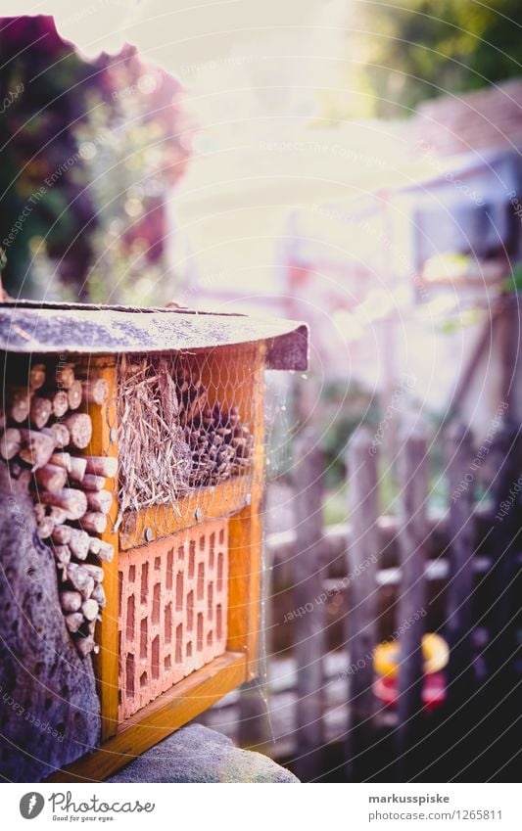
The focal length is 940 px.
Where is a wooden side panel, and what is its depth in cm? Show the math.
Location: (110, 569)
Opposite edges: (104, 360), (110, 733)
Size in the image = sqrt((110 - 104)**2 + (733 - 360)**2) = 373 px
Real size ~ 45.2 cm
Depth = focal length * real size / size in the image = 940 * 45.2 / 373 = 113.9 cm
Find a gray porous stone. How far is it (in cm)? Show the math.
Location: (201, 761)
Opposite edges: (111, 777), (297, 779)
Size in the image = sqrt((297 - 111)**2 + (779 - 777)**2) = 186 px
Real size ~ 25.2 cm
Depth = focal length * real size / size in the image = 940 * 25.2 / 186 = 127.4 cm
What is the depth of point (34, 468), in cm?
104.3
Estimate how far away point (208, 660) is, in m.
1.391
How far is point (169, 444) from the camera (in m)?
1.226
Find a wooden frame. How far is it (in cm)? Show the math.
Location: (238, 580)
Opposite edges: (113, 772), (238, 346)
Size in the image = sqrt((238 - 113)**2 + (772 - 346)**2) = 444 px
Real size ~ 62.1 cm
Depth = focal length * real size / size in the image = 940 * 62.1 / 444 = 131.5 cm
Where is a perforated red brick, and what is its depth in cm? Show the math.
Location: (171, 612)
Opposite edges: (122, 719), (205, 524)
Size in the image = sqrt((205 - 122)**2 + (719 - 524)**2) = 212 px
Real size ~ 29.1 cm
Depth = focal length * real size / size in the image = 940 * 29.1 / 212 = 129.0 cm
